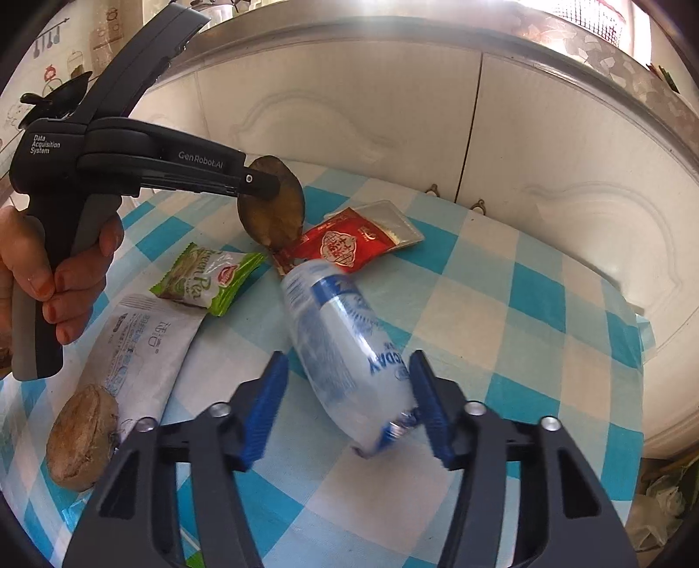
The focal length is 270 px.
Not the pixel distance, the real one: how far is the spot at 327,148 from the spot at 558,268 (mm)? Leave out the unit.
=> 285
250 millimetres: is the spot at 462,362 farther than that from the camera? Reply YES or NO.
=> NO
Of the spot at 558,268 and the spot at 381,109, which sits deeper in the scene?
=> spot at 381,109
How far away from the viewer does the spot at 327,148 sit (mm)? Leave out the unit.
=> 291
